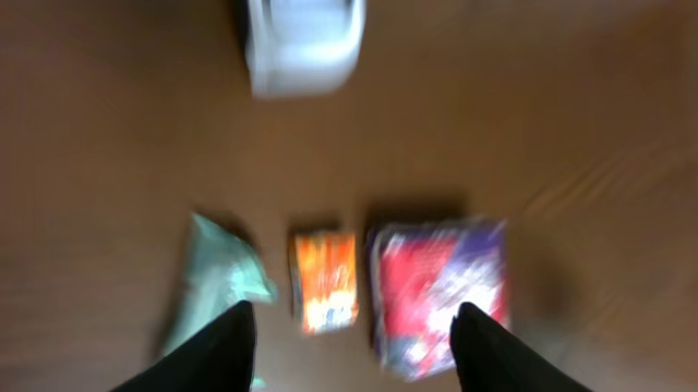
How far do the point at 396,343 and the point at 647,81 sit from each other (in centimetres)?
69.4

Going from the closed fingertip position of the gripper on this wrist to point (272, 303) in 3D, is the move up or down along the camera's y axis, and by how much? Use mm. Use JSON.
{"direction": "down", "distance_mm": 62}

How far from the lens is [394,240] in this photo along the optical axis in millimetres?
327

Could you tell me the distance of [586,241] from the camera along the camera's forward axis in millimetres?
530

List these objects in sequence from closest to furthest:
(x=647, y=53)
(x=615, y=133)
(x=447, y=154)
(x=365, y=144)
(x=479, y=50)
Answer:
1. (x=365, y=144)
2. (x=447, y=154)
3. (x=479, y=50)
4. (x=615, y=133)
5. (x=647, y=53)

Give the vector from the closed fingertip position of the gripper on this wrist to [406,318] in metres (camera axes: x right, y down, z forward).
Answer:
(0.049, 0.073, 0.215)

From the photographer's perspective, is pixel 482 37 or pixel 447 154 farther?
pixel 482 37

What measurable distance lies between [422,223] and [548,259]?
0.220m

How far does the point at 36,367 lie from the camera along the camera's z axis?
0.802 feet

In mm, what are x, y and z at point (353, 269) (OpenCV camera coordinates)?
(2, 66, 322)

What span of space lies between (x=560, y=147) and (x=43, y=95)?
0.592 meters

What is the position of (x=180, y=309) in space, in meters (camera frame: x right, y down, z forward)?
(-0.139, 0.092, 0.286)

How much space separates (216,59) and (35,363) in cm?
26.6

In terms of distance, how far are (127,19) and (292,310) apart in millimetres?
283

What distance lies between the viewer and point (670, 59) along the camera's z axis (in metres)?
0.689

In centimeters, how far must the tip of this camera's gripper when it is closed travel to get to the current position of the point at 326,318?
22.5

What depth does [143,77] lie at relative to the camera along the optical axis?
0.933 ft

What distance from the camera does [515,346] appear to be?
0.069 metres

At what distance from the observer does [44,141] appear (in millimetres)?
254

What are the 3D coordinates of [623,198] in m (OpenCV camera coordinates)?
(0.452, 0.003, 0.582)

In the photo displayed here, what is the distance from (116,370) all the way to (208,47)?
0.891 feet

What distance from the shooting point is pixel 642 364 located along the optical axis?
22.64 inches

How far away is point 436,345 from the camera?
31.9 cm

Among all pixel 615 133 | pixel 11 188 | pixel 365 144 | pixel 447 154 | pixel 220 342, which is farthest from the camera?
pixel 615 133

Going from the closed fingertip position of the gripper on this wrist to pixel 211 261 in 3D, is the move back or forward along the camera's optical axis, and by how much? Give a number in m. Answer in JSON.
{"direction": "forward", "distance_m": 0.191}

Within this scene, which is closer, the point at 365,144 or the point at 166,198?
the point at 166,198

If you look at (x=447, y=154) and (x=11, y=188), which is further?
(x=447, y=154)
